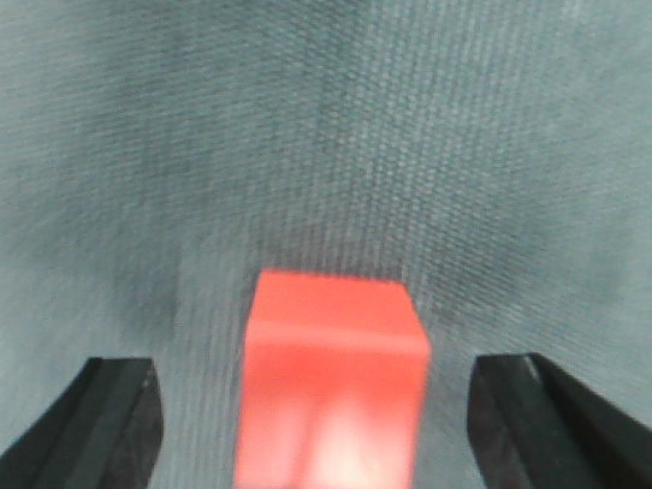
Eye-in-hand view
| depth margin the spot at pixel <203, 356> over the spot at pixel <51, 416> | 5 cm. |
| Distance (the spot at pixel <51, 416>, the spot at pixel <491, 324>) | 9 cm. |
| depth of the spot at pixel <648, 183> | 13 cm. |
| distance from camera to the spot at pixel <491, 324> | 13 cm. |
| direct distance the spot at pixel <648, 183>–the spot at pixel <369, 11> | 7 cm. |
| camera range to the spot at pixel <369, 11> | 12 cm. |
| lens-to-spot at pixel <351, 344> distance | 10 cm. |
